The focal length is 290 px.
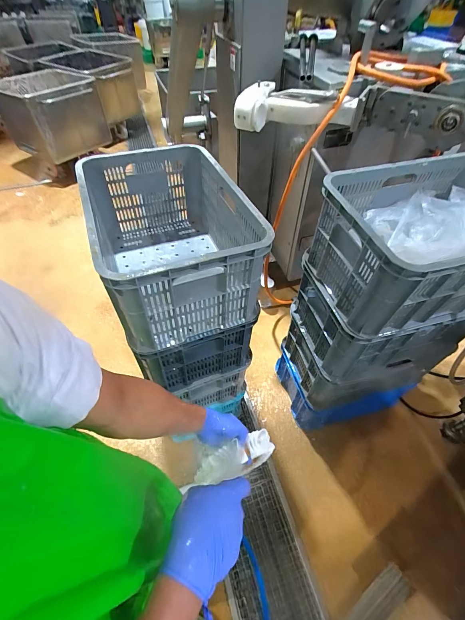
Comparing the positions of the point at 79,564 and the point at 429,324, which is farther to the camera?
the point at 429,324

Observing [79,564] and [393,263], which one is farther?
[393,263]

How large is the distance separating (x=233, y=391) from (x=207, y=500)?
0.782m

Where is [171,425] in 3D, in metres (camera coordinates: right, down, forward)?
(-0.099, 0.186, 0.469)

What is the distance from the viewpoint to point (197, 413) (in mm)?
559

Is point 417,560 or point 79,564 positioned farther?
point 417,560

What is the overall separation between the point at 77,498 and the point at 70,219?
2.726m

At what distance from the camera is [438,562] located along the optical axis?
2.608ft

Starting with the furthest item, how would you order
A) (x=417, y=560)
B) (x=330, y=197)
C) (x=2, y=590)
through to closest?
(x=417, y=560) → (x=330, y=197) → (x=2, y=590)

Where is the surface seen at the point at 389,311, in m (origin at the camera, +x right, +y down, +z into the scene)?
(0.361, 0.003, 0.665)

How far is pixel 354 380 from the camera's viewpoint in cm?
97.7

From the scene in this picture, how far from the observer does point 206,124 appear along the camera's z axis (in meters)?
2.282

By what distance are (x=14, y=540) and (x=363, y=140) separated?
144.6cm

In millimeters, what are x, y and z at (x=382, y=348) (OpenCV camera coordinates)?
(440, 113, 850)

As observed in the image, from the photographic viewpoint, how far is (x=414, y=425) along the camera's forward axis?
146.8 cm

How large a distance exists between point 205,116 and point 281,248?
55.56 inches

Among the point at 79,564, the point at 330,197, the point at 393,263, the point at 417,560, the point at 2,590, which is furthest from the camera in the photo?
the point at 417,560

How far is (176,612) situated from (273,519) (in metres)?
1.070

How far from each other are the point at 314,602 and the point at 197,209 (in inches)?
55.62

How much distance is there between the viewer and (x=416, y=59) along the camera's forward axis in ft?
3.342

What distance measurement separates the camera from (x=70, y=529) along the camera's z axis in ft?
0.800

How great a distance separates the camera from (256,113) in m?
0.877

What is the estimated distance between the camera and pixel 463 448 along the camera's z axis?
1.319m
